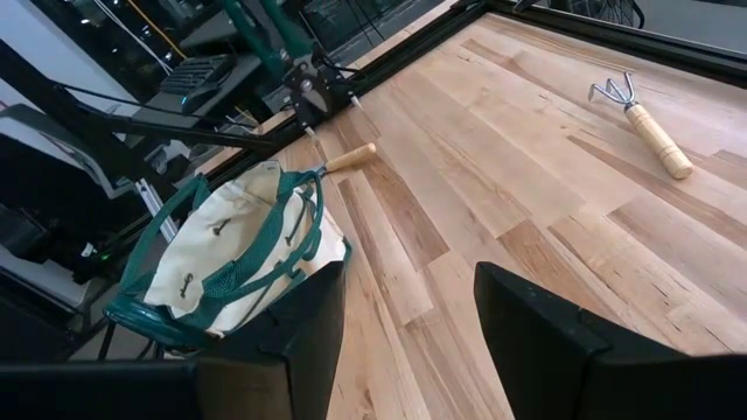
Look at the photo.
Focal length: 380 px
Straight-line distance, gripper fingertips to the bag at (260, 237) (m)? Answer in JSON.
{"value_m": 0.240}
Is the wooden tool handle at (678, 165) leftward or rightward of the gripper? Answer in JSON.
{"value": "right"}
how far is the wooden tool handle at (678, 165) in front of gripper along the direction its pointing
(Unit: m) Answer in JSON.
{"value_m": 0.224}
